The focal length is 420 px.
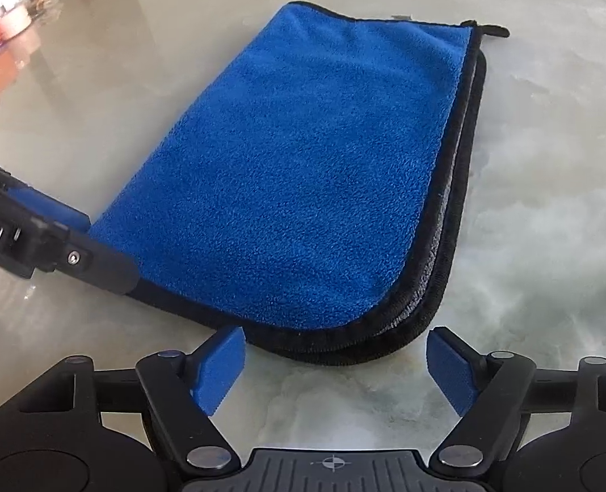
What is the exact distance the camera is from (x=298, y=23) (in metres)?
0.323

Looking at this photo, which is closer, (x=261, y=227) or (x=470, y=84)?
(x=261, y=227)

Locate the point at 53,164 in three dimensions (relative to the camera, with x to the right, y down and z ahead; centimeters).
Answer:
(-22.5, -7.1, 32.8)

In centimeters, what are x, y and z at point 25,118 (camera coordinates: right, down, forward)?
(-33.7, -14.9, 41.6)

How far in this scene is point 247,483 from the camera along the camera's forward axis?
0.052 m

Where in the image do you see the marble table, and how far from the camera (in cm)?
(589, 201), 19.7 cm

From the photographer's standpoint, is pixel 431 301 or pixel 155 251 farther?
pixel 155 251

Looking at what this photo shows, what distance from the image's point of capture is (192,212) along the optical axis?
22.4 cm

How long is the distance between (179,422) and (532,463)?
5.9cm

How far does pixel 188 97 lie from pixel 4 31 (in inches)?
30.78

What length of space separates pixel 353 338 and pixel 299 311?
2.6 centimetres

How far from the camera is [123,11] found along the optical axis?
56.9 centimetres

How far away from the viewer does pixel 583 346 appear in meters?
0.154

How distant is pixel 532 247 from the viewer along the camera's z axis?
0.189m

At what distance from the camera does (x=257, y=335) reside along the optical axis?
0.177 metres

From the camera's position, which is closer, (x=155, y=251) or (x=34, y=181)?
(x=155, y=251)

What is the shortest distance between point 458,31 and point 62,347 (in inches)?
13.77

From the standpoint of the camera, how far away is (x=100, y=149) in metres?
0.320

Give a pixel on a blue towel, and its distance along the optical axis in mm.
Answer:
(300, 178), 225 mm
